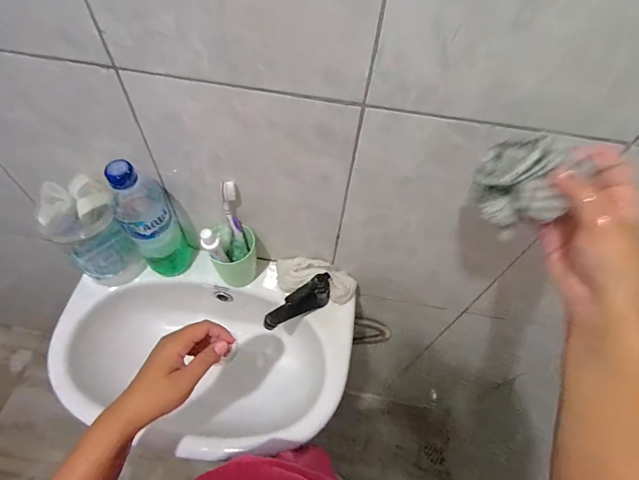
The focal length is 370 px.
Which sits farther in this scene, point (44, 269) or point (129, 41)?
point (44, 269)

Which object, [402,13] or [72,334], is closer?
[402,13]

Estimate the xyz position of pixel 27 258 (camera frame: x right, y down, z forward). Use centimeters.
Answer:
(-115.0, 7.4, 142.4)

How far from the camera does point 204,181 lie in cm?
49.5

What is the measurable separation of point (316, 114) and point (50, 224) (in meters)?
0.36

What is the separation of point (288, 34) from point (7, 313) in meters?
1.72

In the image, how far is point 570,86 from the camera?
0.995 ft

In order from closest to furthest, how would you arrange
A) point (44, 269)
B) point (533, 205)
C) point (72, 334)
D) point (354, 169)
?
point (533, 205) < point (354, 169) < point (72, 334) < point (44, 269)

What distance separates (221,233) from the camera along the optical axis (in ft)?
1.71

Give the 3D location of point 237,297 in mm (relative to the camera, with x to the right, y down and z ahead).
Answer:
(-148, 104, 666)

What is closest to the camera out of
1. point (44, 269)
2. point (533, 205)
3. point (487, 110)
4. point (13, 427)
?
point (533, 205)

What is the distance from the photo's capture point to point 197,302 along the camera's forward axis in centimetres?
63.5

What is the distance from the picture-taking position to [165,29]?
31.7cm

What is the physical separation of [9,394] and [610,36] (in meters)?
1.76

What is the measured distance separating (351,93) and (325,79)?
0.090 ft

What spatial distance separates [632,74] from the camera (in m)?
0.29

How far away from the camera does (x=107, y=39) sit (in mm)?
337

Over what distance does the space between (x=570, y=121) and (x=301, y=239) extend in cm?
36.2

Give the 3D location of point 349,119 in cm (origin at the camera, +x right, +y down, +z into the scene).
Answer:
(3.0, -12.0, 36.5)

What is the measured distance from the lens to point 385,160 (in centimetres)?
40.3

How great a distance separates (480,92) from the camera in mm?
321

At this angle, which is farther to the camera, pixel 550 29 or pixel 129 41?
pixel 129 41

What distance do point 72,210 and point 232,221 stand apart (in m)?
0.20
